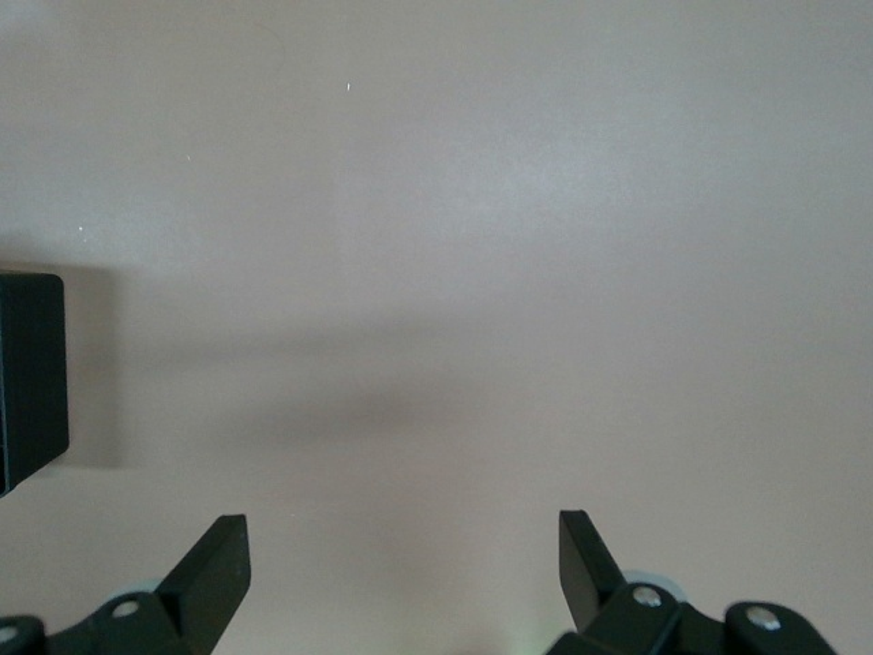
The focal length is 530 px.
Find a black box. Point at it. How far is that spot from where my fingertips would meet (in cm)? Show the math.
Where the fingertips would meet: at (405, 521), depth: about 16.4 cm
Black box: at (34, 429), depth: about 58.4 cm
Forward = object depth - fingertip depth = 58.4 - 16.4 = 42.0 cm
Right of the fingertips: about -44.2 cm
Down from the fingertips: about 5.1 cm
Straight-line distance = sqrt(forward^2 + right^2 + down^2) = sqrt(42.0^2 + (-44.2)^2 + 5.1^2) = 61.2 cm
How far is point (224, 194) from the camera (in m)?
0.60
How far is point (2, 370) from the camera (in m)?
0.53
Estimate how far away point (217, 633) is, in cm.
12.8
